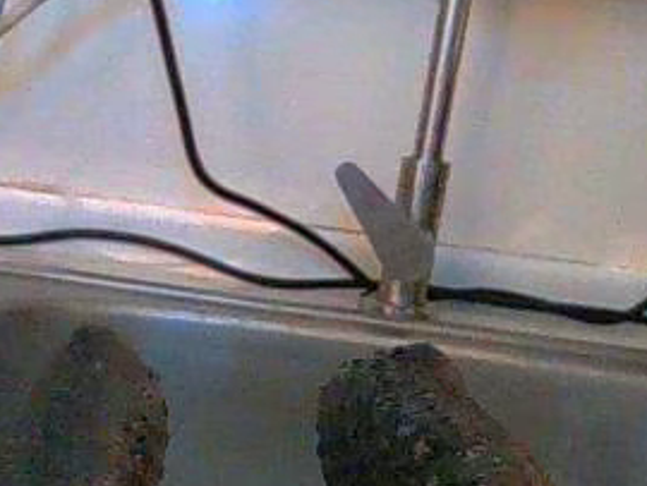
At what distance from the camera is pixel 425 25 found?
56.9cm

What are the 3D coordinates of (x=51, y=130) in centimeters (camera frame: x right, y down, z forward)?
(-16.3, -6.8, 56.4)

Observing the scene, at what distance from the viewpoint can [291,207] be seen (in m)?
0.583

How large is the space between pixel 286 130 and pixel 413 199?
0.090 meters

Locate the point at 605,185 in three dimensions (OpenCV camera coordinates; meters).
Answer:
(0.163, -0.033, 0.597)

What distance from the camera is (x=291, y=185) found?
1.903 feet

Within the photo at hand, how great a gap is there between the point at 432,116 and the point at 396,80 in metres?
0.054

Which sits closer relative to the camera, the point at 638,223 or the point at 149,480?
the point at 149,480

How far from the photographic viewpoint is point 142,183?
0.574 metres

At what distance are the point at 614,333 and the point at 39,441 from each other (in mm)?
542

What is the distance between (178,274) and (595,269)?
250 millimetres

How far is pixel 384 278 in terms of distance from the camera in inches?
20.48

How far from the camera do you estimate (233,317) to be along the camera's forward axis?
1.633ft

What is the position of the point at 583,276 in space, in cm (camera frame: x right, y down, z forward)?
(15.3, 2.1, 60.1)

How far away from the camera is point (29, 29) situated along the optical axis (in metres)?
0.548

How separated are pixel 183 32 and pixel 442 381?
0.493 metres

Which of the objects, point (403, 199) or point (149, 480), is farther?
point (403, 199)

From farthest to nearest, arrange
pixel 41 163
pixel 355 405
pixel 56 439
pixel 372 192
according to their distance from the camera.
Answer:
pixel 41 163 > pixel 372 192 > pixel 355 405 > pixel 56 439

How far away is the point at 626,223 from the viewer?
1.976ft

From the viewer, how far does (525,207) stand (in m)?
0.597

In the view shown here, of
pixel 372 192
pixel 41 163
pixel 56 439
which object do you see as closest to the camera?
pixel 56 439

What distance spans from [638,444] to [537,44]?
9.08 inches
